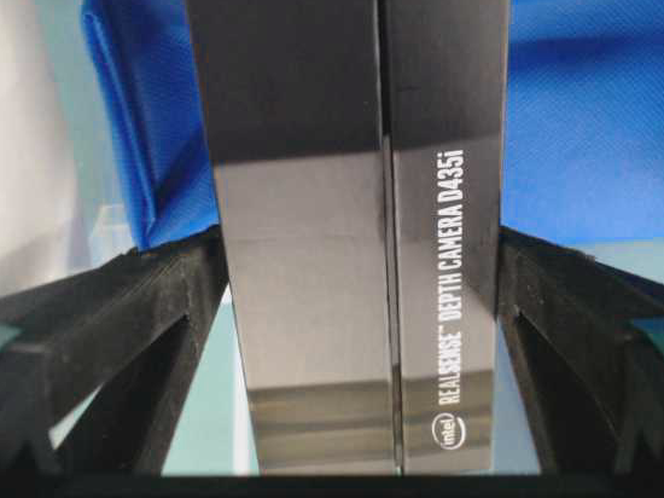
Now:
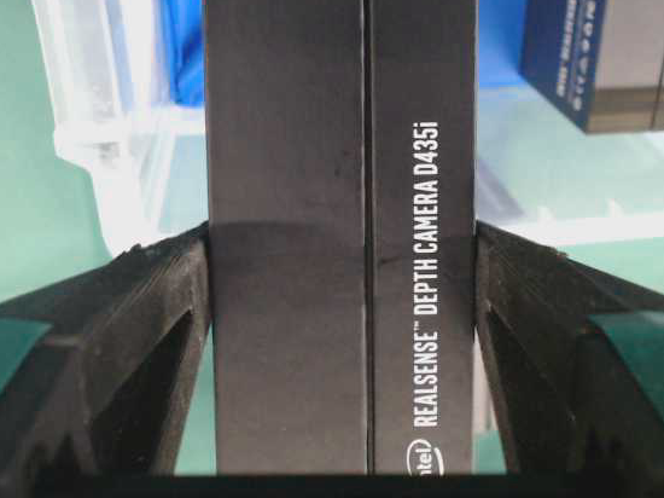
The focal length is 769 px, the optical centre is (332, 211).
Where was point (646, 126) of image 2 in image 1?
out of view
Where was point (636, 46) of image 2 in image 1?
out of view
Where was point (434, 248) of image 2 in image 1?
moved
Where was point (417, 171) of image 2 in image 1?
moved
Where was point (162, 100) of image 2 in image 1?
hidden
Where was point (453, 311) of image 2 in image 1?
moved
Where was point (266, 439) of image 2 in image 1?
out of view
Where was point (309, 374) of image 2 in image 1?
out of view
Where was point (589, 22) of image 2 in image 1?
out of view
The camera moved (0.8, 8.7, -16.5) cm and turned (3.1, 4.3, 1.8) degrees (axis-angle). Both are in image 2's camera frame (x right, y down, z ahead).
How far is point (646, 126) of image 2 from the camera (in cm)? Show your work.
Match in image 1: out of view, so can't triangulate
Estimated depth ≈ 33.6 cm
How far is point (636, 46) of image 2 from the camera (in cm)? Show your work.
Match in image 1: out of view, so can't triangulate
Estimated depth ≈ 31.7 cm
